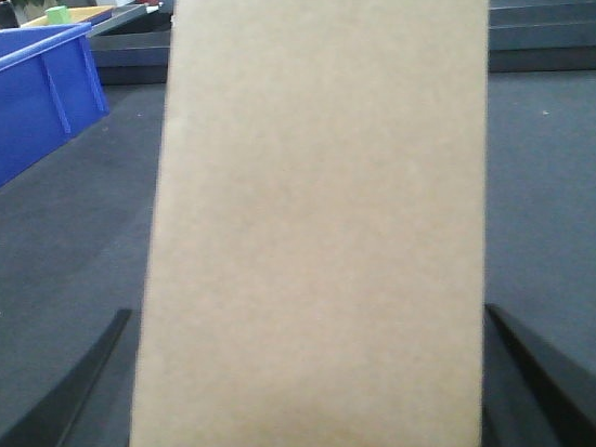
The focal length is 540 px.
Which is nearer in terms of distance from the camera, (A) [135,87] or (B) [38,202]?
(B) [38,202]

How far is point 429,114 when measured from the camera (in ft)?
0.279

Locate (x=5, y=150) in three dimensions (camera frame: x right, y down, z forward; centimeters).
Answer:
(-45.3, -11.3, 83.2)

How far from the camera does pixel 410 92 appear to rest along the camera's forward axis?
8.5 cm

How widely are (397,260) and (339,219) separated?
0.43 inches

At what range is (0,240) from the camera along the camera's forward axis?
69.2 centimetres

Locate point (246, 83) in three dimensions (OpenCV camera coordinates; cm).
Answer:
(-0.9, -2.3, 8.7)

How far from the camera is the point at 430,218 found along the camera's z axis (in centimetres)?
8.4

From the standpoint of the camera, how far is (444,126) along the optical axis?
8.5 cm

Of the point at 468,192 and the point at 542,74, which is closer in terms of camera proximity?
the point at 468,192

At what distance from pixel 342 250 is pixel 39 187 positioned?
83.4 cm

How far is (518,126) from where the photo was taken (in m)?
0.751

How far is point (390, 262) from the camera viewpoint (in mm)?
83

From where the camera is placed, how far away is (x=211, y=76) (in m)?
0.088

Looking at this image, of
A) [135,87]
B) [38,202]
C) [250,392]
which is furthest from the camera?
[135,87]

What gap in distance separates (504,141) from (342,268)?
0.699 meters

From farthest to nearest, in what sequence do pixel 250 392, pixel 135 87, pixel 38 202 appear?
pixel 135 87, pixel 38 202, pixel 250 392

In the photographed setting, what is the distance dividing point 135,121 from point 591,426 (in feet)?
3.302

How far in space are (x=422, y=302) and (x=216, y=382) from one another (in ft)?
0.112

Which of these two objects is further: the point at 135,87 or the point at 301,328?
the point at 135,87

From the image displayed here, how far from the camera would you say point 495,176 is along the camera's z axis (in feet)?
2.091

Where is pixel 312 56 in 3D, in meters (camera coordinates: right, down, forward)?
(0.002, -0.028, 0.087)

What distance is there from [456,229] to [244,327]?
0.120 feet
